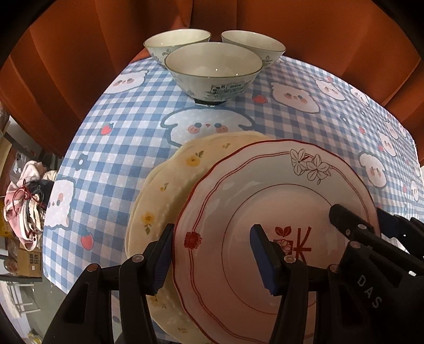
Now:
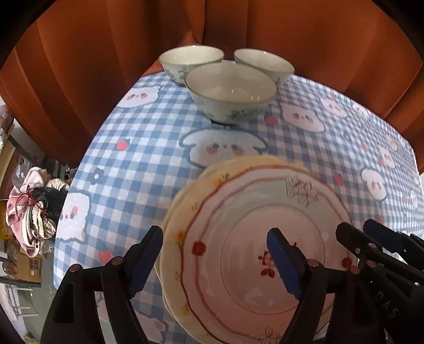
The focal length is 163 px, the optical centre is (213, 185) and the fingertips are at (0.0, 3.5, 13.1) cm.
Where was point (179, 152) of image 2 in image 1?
[160, 132]
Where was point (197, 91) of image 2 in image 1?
[176, 70]
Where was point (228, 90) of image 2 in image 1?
[212, 69]
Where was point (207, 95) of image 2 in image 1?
[188, 72]
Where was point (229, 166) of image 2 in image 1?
[204, 143]
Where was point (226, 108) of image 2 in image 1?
[205, 84]
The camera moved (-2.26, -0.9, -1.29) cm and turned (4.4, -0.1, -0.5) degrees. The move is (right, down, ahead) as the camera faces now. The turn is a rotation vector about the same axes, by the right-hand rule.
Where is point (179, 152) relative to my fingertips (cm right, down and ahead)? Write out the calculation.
Match in image 1: (160, 132)
Lens distortion: too large to triangulate
Depth by eye ≈ 21.8 cm
Right of the camera ≈ -4.7 cm
Down from the camera ≈ -4.5 cm
Offset = (right, down, depth) - fingertips = (-4.7, -4.5, 21.8) - (0.0, 3.5, 13.1) = (-4.7, -8.0, 8.7) cm
Is that point where the fingertips would close? no
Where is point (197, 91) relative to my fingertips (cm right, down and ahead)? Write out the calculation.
Match in image 1: (176, 70)
Lens distortion: too large to triangulate
Depth by eye ≈ 20.7 cm
Right of the camera ≈ -2.4 cm
Down from the camera ≈ -13.4 cm
Offset = (right, down, depth) - fingertips = (-2.4, -13.4, 20.7) - (0.0, 3.5, 13.1) = (-2.4, -16.9, 7.6) cm
Is that point where the fingertips would close? no
